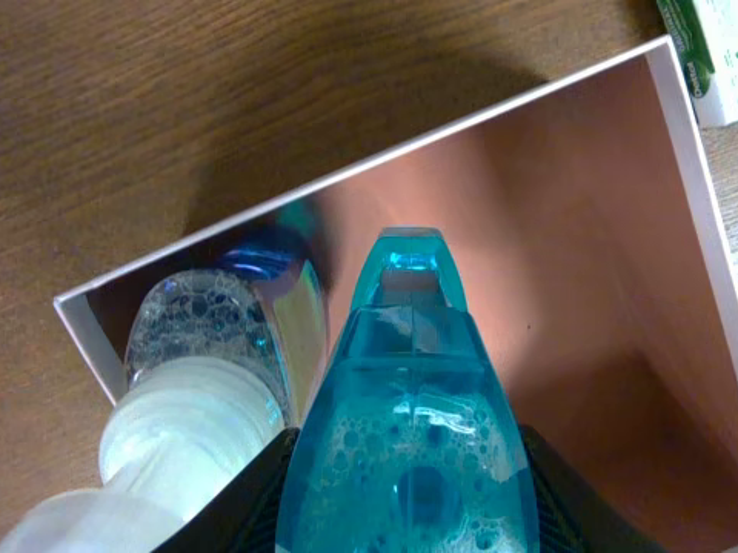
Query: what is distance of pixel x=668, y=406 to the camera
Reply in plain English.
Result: Its depth is about 24 cm.
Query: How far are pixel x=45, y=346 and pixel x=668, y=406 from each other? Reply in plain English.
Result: Somewhere around 31 cm.
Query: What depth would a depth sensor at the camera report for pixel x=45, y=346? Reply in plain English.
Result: Roughly 26 cm.
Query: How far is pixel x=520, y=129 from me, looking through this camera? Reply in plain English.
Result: Maybe 22 cm.
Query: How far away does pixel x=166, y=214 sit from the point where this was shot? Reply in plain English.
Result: The depth is 24 cm.
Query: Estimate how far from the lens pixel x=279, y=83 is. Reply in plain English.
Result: The camera is 22 cm from pixel x=279, y=83.
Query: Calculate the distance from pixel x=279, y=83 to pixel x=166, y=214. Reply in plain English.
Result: Straight line: 8 cm.
